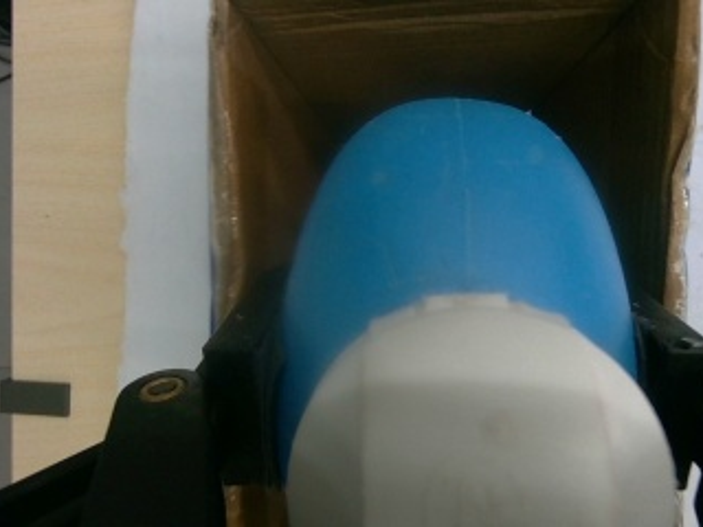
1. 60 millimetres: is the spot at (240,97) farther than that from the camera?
yep
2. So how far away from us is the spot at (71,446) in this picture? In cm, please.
30.5 centimetres
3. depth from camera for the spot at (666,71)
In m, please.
0.093 metres
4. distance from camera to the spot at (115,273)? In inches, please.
11.8 inches
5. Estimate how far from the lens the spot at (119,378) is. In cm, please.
29.6 centimetres
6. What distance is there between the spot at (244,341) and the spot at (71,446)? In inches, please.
11.6 inches
